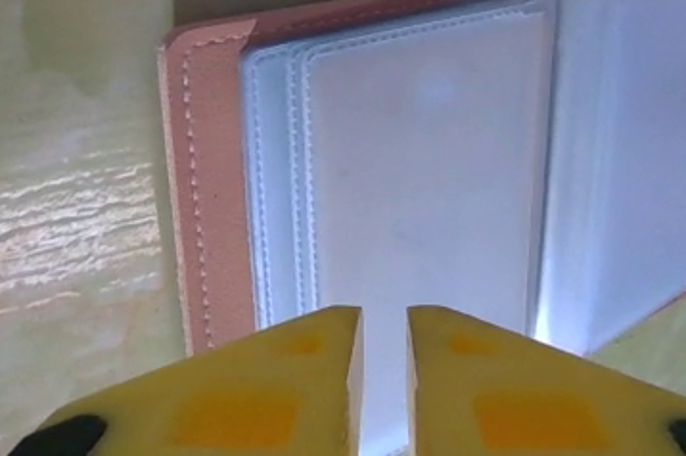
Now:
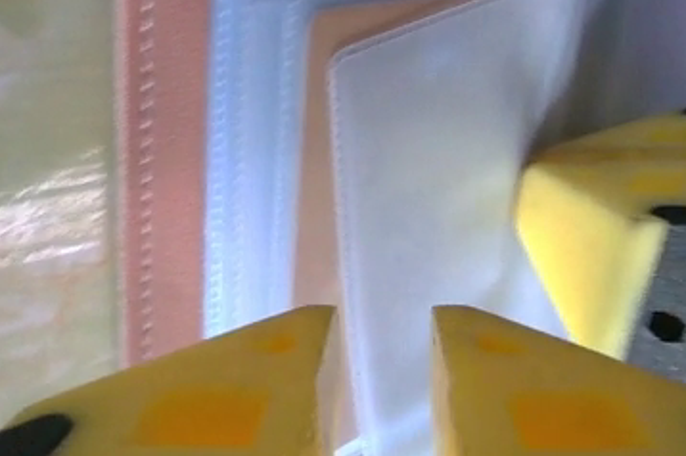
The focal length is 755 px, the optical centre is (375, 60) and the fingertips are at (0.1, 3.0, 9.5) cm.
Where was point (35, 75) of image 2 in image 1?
[104, 128]
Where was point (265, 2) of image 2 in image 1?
[285, 65]
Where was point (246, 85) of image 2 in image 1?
[275, 138]
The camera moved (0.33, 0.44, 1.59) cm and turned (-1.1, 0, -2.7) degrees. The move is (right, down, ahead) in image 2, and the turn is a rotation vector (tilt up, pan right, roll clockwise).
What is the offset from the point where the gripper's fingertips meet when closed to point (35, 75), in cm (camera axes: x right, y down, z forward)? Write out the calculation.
Match in image 1: (104, 128)
Lens distortion: small
Without the rotation = (104, 128) rotated by (1.1, 0, 2.7) degrees = (102, 101)
Parallax in x = 102 - 35 = 67 px
Pixels from centre = 102 - 375 = -273 px
Depth = (focal length · move right - pixels from centre · move ahead) / parallax = (755 · 0.33 - (-273) · 1.59) / 67 = (249.15 - (-434.07)) / 67 = 683.22 / 67 = 10.2 cm
Right of the camera = (x - centre x) · depth / focal length = (35 - 375) · 10.2 / 755 = -4.6 cm
Down from the camera = (y - centre y) · depth / focal length = (75 - 60) · 10.2 / 755 = 0.2 cm
Offset = (right, down, depth) - fingertips = (-4.6, 0.2, 10.2) - (0.1, 3.0, 9.5) = (-4.7, -2.8, 0.7) cm
Between the fingers? no
